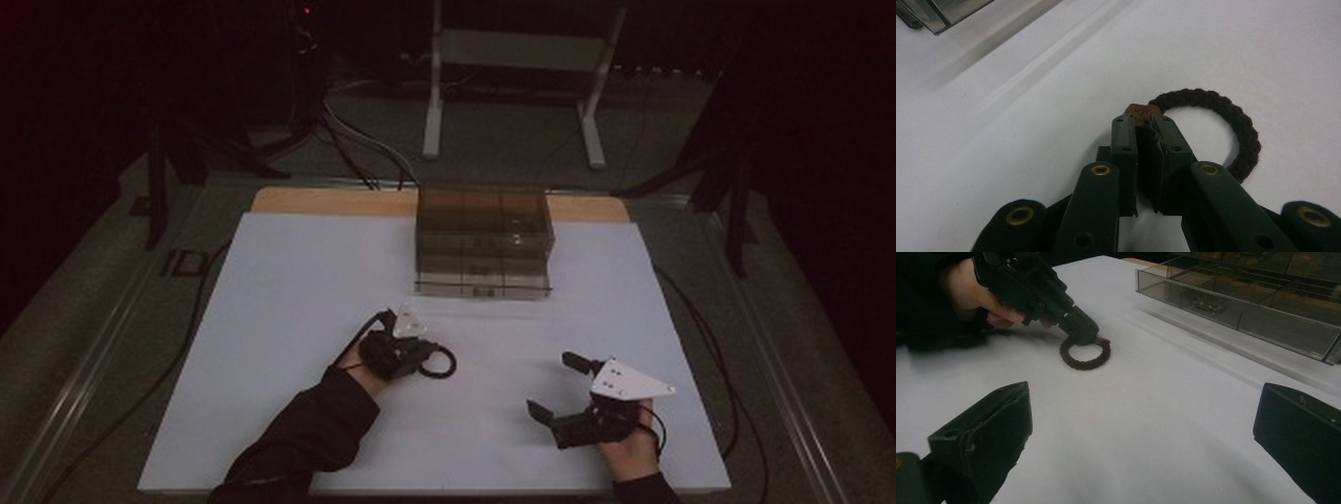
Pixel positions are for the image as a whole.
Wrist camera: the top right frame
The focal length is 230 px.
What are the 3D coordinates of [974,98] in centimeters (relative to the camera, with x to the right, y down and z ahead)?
(-8.1, -1.5, 13.0)

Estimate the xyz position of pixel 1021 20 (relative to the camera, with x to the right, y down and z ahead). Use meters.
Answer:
(-0.065, -0.071, 0.156)

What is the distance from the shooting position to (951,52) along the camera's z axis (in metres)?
0.144

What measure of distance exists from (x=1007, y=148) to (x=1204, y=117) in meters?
0.103

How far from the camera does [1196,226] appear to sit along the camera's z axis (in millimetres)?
67

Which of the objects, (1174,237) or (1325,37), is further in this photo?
(1325,37)

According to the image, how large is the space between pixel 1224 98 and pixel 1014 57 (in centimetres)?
12.4

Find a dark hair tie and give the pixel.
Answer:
(1236, 128)

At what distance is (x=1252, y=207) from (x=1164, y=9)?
144 mm

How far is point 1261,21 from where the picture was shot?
152mm

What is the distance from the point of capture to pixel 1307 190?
0.106 m

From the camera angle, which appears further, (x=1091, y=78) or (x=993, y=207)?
(x=1091, y=78)

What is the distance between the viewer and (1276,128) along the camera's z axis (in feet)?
0.390

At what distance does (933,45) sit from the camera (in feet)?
0.483

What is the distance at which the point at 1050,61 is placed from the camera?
140mm

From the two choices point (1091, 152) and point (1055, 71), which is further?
point (1055, 71)

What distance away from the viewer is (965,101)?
12.9cm

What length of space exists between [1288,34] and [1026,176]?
177 mm
